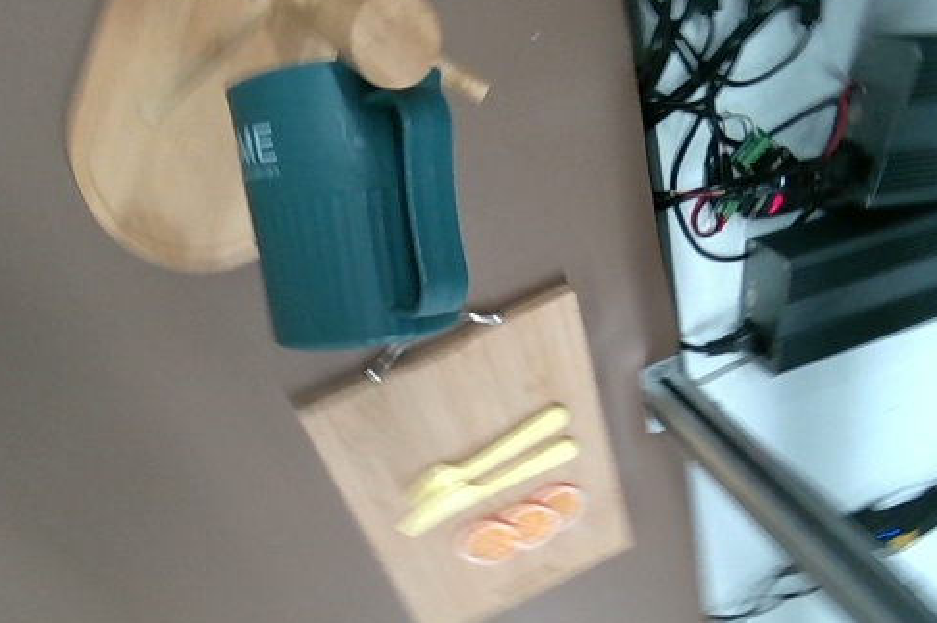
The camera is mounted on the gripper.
Q: What's the camera depth reading for the teal-green cup? (in cm) Round it.
A: approx. 23 cm
Q: To grasp the teal-green cup, what opening width is needed? (in cm) Round it.
A: approx. 7 cm
